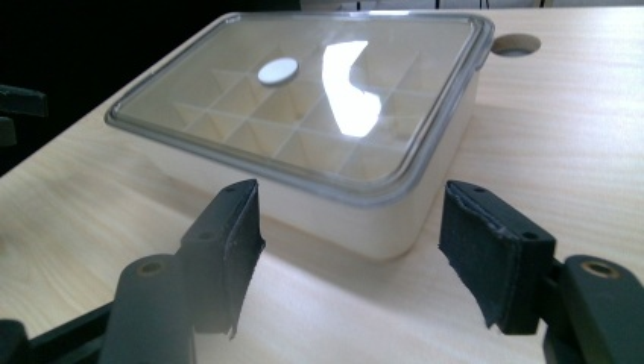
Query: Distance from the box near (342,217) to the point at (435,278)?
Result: Approx. 7.4 cm
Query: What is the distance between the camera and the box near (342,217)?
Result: Approx. 20.1 cm
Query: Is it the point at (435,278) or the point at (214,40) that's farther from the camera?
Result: The point at (214,40)
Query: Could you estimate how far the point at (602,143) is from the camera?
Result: Approx. 24.8 cm
